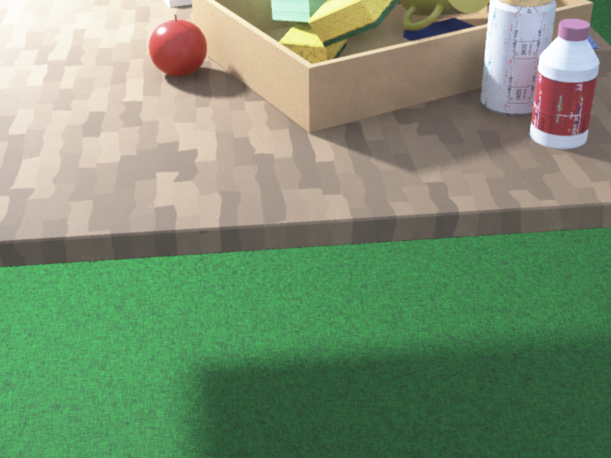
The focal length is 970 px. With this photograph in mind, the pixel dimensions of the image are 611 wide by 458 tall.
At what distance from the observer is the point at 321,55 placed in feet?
3.85

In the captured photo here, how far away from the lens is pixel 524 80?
1.06 metres

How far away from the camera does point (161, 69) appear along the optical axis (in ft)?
3.85

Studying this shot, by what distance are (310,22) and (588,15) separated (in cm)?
34.3

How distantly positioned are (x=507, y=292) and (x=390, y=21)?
2.760ft

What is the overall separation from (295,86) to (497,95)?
0.23 m

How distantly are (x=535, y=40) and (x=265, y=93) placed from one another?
0.31 metres

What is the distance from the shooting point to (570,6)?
3.834 ft

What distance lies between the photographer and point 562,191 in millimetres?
941

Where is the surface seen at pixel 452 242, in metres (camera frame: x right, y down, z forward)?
(0.330, 0.030, 2.168)

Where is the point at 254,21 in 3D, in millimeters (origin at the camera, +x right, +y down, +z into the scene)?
(-68, -278, 1290)

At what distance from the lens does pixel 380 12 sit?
43.52 inches

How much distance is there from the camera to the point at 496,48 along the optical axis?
1051 millimetres

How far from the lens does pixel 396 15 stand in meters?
1.36

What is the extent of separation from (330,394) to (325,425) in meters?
0.08

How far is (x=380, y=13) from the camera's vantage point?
43.51 inches

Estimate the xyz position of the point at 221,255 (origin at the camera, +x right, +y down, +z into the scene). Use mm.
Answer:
(-185, 58, 2129)

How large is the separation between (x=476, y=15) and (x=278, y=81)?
40.7 cm
